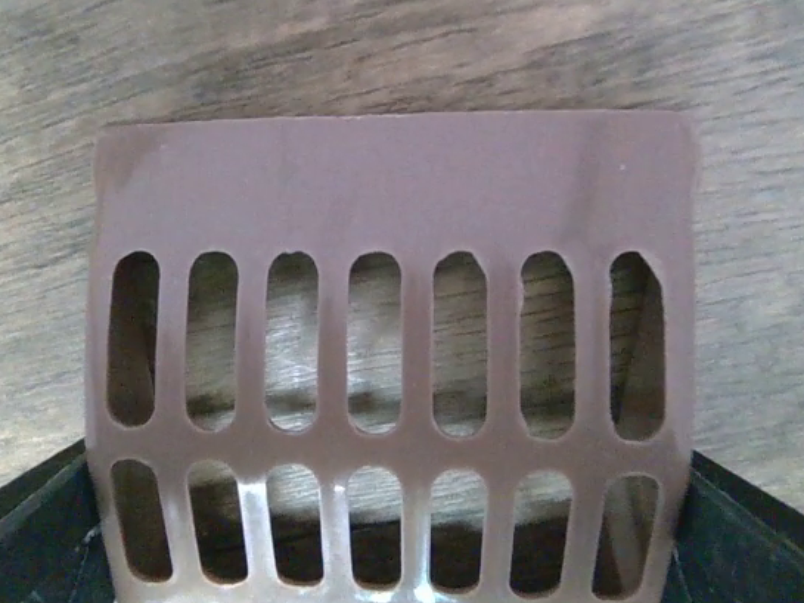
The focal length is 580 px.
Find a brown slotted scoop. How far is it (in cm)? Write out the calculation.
Location: (586, 192)
Endpoints: (87, 362), (692, 362)
Span in the image = 692 - 87 = 605 px
Physical span ≈ 8.0 cm
Depth = focal length × physical span / span in the image = 580 × 8.0 / 605 = 7.7 cm
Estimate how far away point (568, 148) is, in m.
0.07
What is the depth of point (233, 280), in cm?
9.0
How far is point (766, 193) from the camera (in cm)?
8.0
